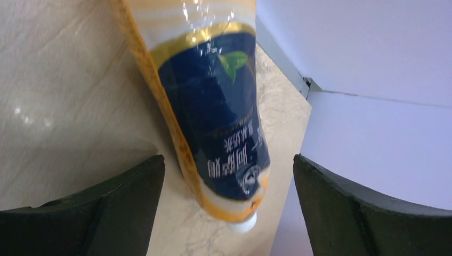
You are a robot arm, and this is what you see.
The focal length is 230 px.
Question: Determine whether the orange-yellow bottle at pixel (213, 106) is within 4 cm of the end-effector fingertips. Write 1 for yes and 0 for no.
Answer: 0

